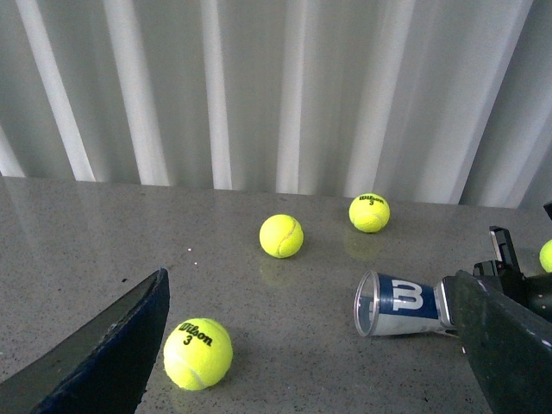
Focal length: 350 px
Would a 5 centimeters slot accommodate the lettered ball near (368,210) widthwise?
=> No
